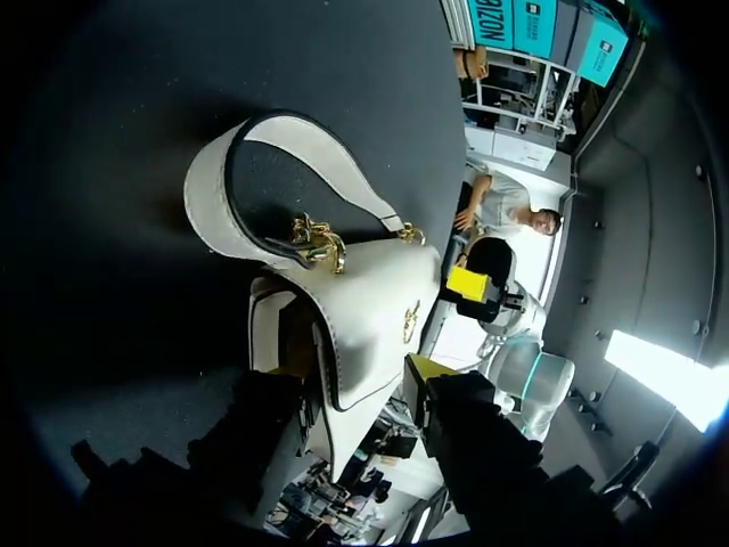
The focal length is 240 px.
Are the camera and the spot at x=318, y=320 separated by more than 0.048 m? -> Yes.
